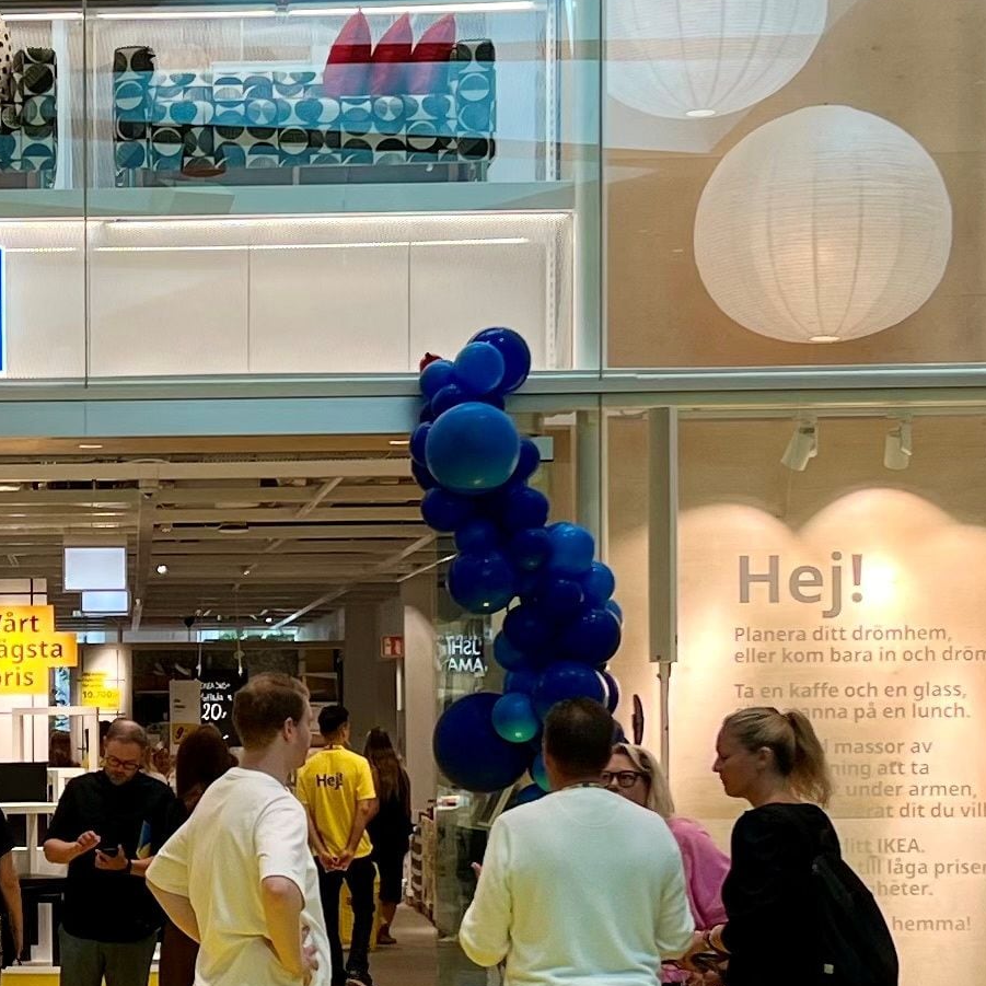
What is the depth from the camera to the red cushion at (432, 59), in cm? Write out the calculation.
Opposite edges: (449, 14), (415, 95)
Physical size parallel to the image plane ≈ 32.9 cm
Apparent size = sqrt((449 - 415)^2 + (95 - 14)^2) = 88 px
Focal length ≈ 2570 px
Depth = focal length * physical size / apparent size = 2570 * 32.9 / 88 = 960.8 cm
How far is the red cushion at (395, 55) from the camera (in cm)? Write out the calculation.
Opposite edges: (397, 16), (392, 95)
Physical size parallel to the image plane ≈ 29.9 cm
Apparent size = sqrt((397 - 392)^2 + (95 - 16)^2) = 79 px
Depth = focal length * physical size / apparent size = 2570 * 29.9 / 79 = 972.7 cm
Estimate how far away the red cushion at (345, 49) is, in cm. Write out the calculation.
Opposite edges: (357, 10), (350, 97)
Physical size parallel to the image plane ≈ 32.6 cm
Apparent size = sqrt((357 - 350)^2 + (97 - 10)^2) = 87 px
Depth = focal length * physical size / apparent size = 2570 * 32.6 / 87 = 963.0 cm
